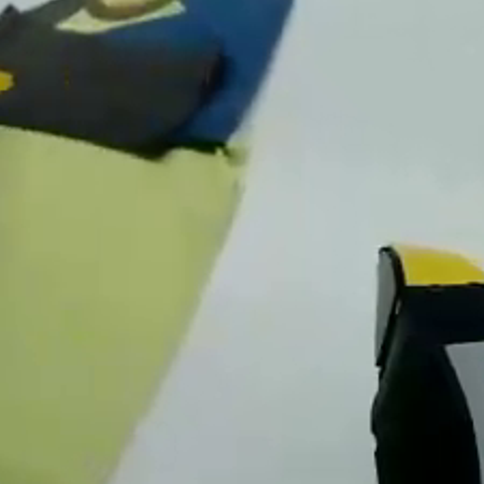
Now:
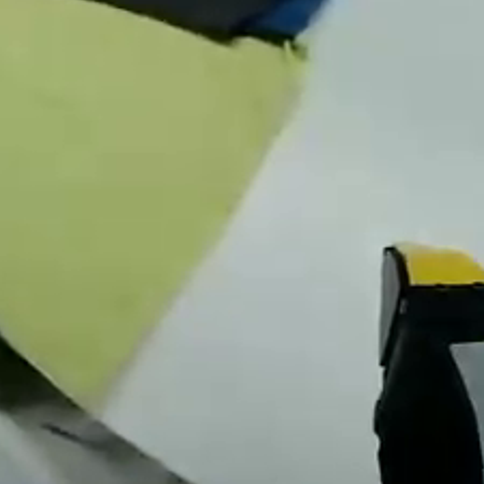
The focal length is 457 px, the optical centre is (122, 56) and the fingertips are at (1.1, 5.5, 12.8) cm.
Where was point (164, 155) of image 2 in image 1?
[107, 293]
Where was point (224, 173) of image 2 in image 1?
[172, 296]
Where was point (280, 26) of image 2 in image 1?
[210, 133]
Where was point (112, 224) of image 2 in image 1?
[66, 369]
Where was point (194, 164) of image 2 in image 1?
[137, 299]
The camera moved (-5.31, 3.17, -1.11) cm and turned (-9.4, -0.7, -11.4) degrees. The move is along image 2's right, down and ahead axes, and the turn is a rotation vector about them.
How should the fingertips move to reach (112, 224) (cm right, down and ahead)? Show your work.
Same point in image 1: (66, 369)
Lens distortion: too large to triangulate
Depth ≈ 24.2 cm
Right of the camera ≈ -0.5 cm
Down from the camera ≈ 9.3 cm
From the fingertips = (right, down, depth) - fingertips = (-0.5, 9.3, 24.2) - (1.1, 5.5, 12.8) = (-1.6, 3.8, 11.4) cm
Is that point where the fingertips would close? no
